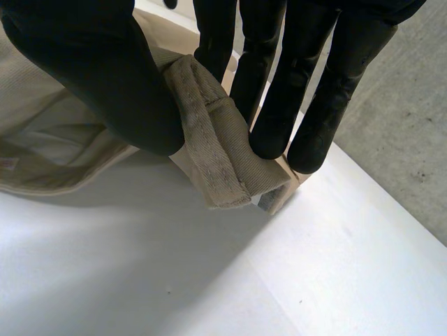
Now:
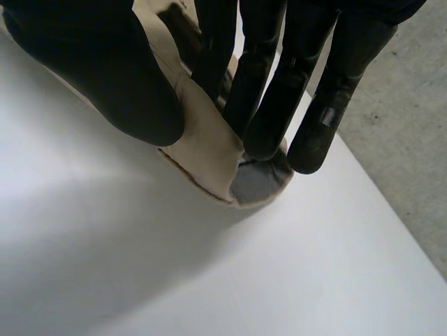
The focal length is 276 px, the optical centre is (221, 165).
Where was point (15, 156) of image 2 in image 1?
[252, 315]
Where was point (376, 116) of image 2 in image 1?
[422, 174]
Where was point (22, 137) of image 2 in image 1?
[246, 294]
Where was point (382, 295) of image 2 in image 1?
out of view
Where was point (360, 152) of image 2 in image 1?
[414, 208]
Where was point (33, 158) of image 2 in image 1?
[261, 312]
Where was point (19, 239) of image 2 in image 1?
out of view
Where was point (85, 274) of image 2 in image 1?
out of view
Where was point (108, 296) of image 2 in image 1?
out of view
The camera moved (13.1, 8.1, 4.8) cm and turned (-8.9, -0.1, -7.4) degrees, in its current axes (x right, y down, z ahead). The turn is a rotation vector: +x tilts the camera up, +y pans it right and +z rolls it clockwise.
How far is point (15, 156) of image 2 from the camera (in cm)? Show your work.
Match in image 1: (252, 315)
Lens distortion: small
Corrected for the turn = (252, 315) rotated by (8.9, 0.1, 7.4) degrees = (235, 266)
Shift in x = 235 - 15 = 220 px
Pixels from centre = 235 - 221 = 14 px
Depth = (focal length · move right - pixels from centre · move ahead) / shift = (276 · 13.1 - 14 · 4.8) / 220 = (3615.6 - 67.2) / 220 = 3548.4 / 220 = 16.1 cm
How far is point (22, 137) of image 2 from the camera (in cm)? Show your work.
Match in image 1: (246, 294)
Lens distortion: small
Corrected for the turn = (246, 294) rotated by (8.9, 0.1, 7.4) degrees = (232, 247)
Shift in x = 232 - 22 = 210 px
Pixels from centre = 232 - 221 = 11 px
Depth = (focal length · move right - pixels from centre · move ahead) / shift = (276 · 13.1 - 11 · 4.8) / 210 = (3615.6 - 52.8) / 210 = 3562.8 / 210 = 17.0 cm
